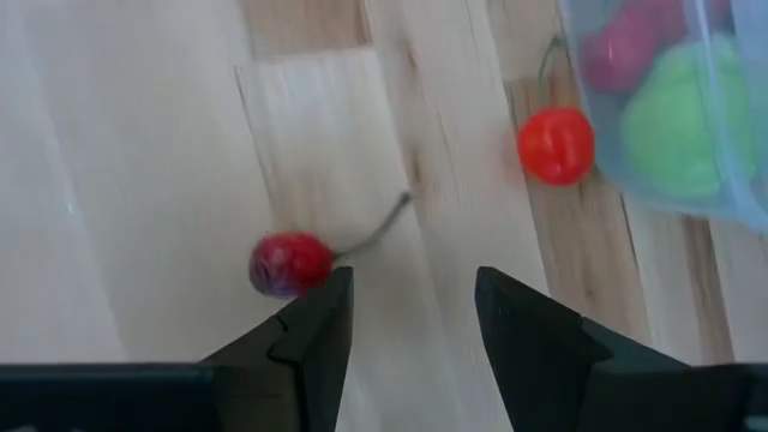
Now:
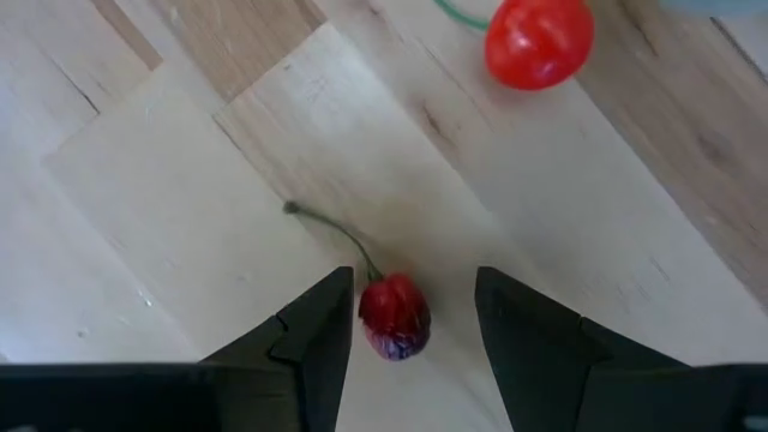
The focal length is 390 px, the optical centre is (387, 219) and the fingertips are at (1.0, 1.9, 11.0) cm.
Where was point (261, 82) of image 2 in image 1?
[293, 60]
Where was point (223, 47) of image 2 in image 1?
[273, 8]
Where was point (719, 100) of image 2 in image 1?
[606, 256]
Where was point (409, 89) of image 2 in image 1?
[409, 134]
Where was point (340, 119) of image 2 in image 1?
[344, 128]
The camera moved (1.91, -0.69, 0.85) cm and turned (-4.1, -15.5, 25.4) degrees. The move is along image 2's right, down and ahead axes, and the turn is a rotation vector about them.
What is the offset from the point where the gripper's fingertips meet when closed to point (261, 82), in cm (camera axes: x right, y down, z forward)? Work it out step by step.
In image 1: (293, 60)
Lens distortion: small
Without the rotation = (293, 60) rotated by (4.1, 15.5, -25.4) degrees = (333, 69)
Disparity in x = 333 − 261 = 72 px
Pixels from centre = 333 − 387 = -54 px
Depth = (focal length × move right − pixels from centre × move ahead) / disparity = (390 × 1.91 − (-54) × 0.85) / 72 = (744.9 − (-45.9)) / 72 = 790.8 / 72 = 11.0 cm
Right of the camera = (x − centre x) × depth / focal length = (261 − 387) × 11.0 / 390 = -3.6 cm
Down from the camera = (y − centre y) × depth / focal length = (82 − 219) × 11.0 / 390 = -3.9 cm
Offset = (right, down, depth) − fingertips = (-3.6, -3.9, 11.0) − (1.0, 1.9, 11.0) = (-4.6, -5.8, 0.0) cm
Would the fingertips close on that exact spot? no
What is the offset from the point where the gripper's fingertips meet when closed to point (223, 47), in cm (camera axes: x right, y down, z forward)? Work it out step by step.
In image 1: (273, 8)
Lens distortion: small
Without the rotation = (273, 8) rotated by (4.1, 15.5, -25.4) degrees = (295, 33)
Disparity in x = 295 − 223 = 72 px
Pixels from centre = 295 − 387 = -92 px
Depth = (focal length × move right − pixels from centre × move ahead) / disparity = (390 × 1.91 − (-92) × 0.85) / 72 = (744.9 − (-78.2)) / 72 = 823.1 / 72 = 11.4 cm
Right of the camera = (x − centre x) × depth / focal length = (223 − 387) × 11.4 / 390 = -4.8 cm
Down from the camera = (y − centre y) × depth / focal length = (47 − 219) × 11.4 / 390 = -5.0 cm
Offset = (right, down, depth) − fingertips = (-4.8, -5.0, 11.4) − (1.0, 1.9, 11.0) = (-5.8, -6.9, 0.4) cm
Would the fingertips close on that exact spot? no
